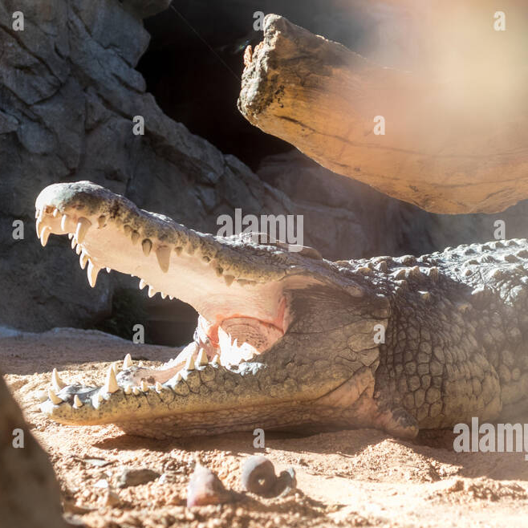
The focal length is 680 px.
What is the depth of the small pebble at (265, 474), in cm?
204.3
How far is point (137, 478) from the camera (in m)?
2.170
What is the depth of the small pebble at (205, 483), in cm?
180.0
